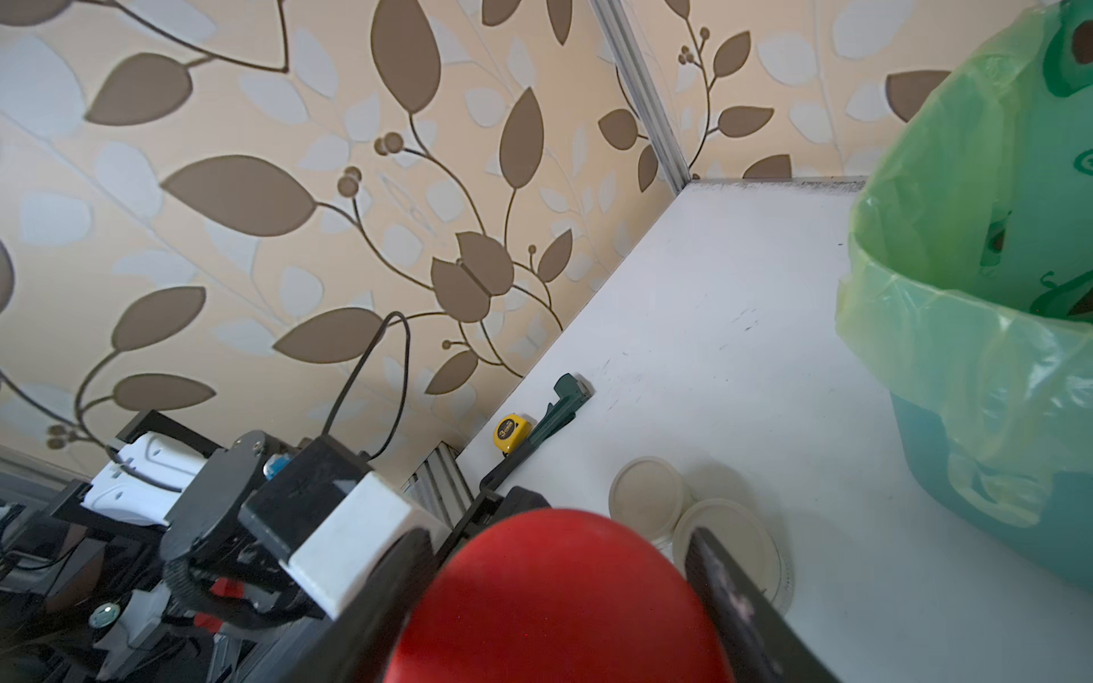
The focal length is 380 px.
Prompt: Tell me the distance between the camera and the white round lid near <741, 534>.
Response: Maybe 31.1 centimeters.

